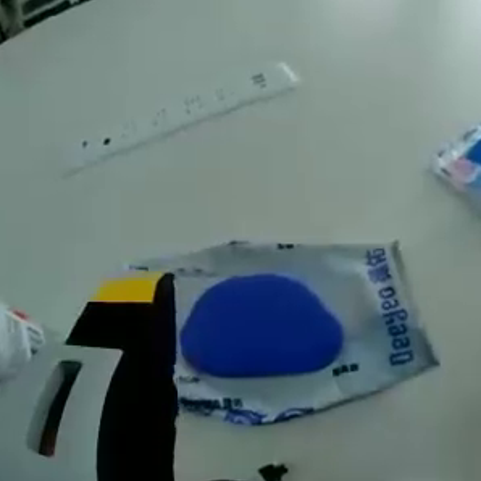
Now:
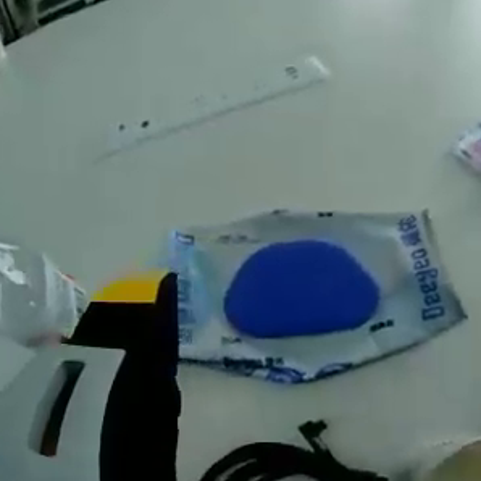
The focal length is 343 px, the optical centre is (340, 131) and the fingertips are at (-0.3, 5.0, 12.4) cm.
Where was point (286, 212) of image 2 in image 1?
[245, 243]
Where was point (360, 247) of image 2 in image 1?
[323, 284]
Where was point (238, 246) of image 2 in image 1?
[193, 279]
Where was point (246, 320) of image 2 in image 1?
[203, 358]
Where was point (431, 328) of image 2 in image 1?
[399, 374]
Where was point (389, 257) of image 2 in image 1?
[355, 295]
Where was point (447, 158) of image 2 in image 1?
[426, 175]
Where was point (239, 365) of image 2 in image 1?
[198, 405]
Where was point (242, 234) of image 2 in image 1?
[198, 267]
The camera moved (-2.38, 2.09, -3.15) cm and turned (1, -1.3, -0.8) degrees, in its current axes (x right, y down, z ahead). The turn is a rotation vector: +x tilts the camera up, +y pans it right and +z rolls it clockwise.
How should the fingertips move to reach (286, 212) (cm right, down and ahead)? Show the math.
In image 1: (245, 243)
Lens distortion: too large to triangulate
Depth ~ 27.1 cm
Right of the camera ~ -4.4 cm
Down from the camera ~ 6.6 cm
Offset = (right, down, depth) - fingertips = (-4.4, 6.6, 27.1) - (-0.3, 5.0, 12.4) = (-4.1, 1.6, 14.7) cm
Between the fingers? no
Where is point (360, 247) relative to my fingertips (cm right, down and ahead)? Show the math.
In image 1: (323, 284)
Lens distortion: too large to triangulate
Depth ~ 25.4 cm
Right of the camera ~ 1.6 cm
Down from the camera ~ 9.0 cm
Offset = (right, down, depth) - fingertips = (1.6, 9.0, 25.4) - (-0.3, 5.0, 12.4) = (1.9, 4.0, 13.0) cm
Between the fingers? no
